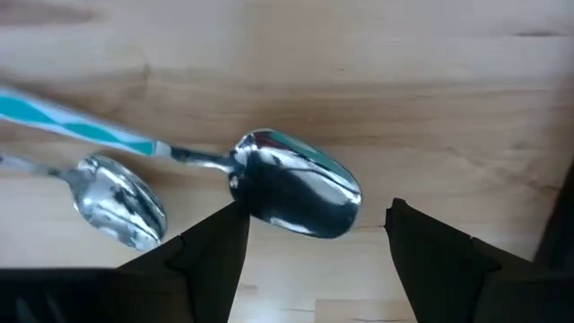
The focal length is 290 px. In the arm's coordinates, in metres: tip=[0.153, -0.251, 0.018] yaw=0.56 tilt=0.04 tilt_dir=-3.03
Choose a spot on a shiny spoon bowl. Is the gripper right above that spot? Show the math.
Shiny spoon bowl: at (296, 196)
Spot straight below the gripper: (319, 205)
Gap right in the image ≈ -0.010 m
Gap up in the image ≈ 0.004 m
Image right, in the arm's axes = (cos(yaw), sin(yaw)) = (cos(0.56), sin(0.56)) = (0.847, 0.531)
Image up, in the arm's axes = (-sin(yaw), cos(yaw)) = (-0.531, 0.847)
Move = gap right × image right + gap up × image up = -0.010 × (0.847, 0.531) + 0.004 × (-0.531, 0.847) = (-0.011, -0.002) m
Goal = tip + move = (0.153, -0.251) + (-0.011, -0.002) = (0.142, -0.253) m
Distance to move = √((-0.011)² + (-0.002)²) = 0.011 m
Lined up (within 0.02 m)? 0.011 < 0.02, so yes
